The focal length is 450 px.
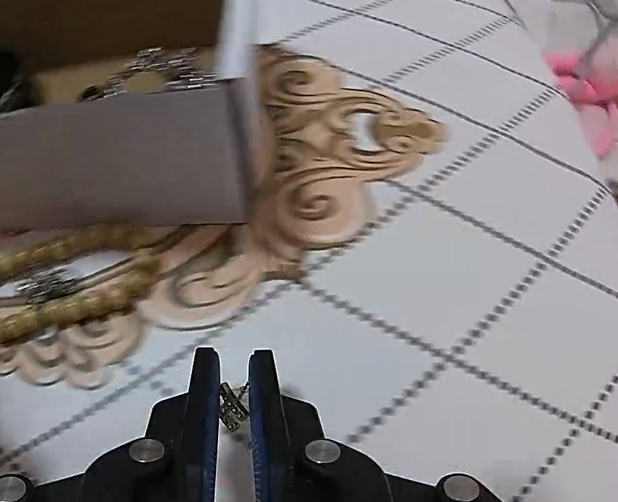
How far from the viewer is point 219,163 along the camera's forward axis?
139mm

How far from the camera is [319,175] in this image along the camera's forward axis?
7.26 inches

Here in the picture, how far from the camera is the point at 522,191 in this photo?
18.5 cm

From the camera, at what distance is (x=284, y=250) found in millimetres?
168

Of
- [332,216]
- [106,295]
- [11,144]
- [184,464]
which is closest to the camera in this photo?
[184,464]

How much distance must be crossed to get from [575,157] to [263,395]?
0.194m

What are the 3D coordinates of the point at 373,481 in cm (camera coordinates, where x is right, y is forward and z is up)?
(1.3, 7.3, -4.1)

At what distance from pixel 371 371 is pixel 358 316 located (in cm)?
2.0

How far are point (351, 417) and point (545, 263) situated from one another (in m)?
0.101

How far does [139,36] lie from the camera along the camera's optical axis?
209 mm

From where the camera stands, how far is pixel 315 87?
0.209m

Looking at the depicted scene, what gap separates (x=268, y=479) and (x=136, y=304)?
0.325 ft

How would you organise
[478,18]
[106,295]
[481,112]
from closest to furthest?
[106,295] → [481,112] → [478,18]

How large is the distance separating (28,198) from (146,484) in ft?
0.414

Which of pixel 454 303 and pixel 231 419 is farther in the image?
pixel 454 303

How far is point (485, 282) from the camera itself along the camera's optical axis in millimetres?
165

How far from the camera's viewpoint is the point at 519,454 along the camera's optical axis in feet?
0.442

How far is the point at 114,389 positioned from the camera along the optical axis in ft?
0.459

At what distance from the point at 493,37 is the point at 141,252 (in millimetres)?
237

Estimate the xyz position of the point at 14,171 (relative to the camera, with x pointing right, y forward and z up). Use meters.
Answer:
(-0.102, 0.132, 0.028)

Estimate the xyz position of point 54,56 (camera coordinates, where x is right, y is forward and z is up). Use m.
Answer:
(-0.141, 0.208, 0.112)

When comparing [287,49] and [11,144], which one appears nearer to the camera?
[11,144]

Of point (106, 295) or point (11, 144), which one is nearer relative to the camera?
point (11, 144)
